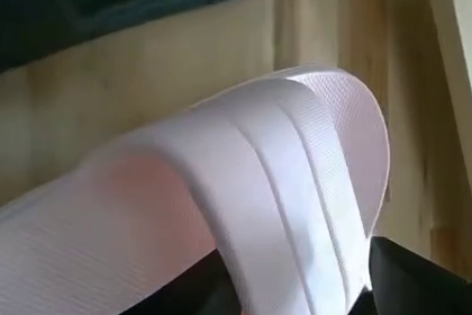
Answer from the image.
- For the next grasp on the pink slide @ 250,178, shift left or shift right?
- left
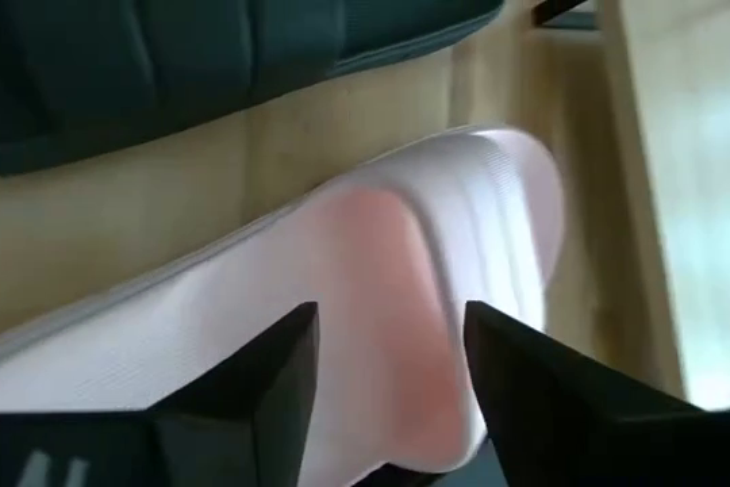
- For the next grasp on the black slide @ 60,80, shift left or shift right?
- left
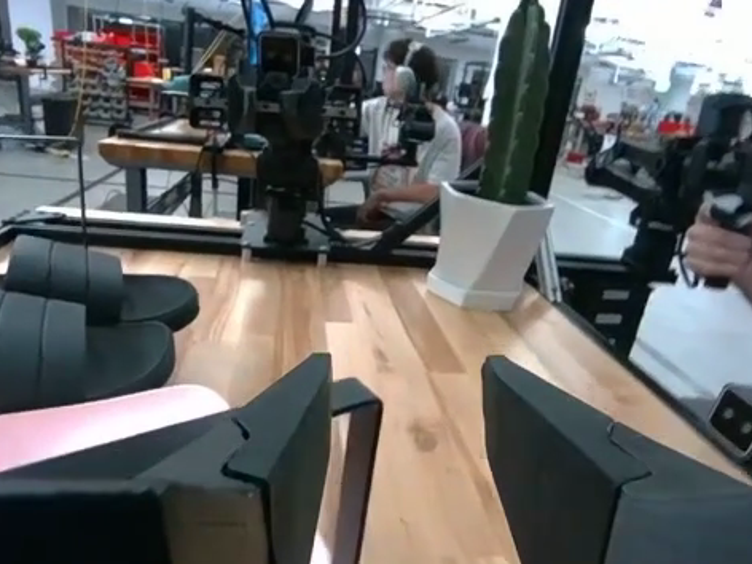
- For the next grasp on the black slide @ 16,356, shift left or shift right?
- left
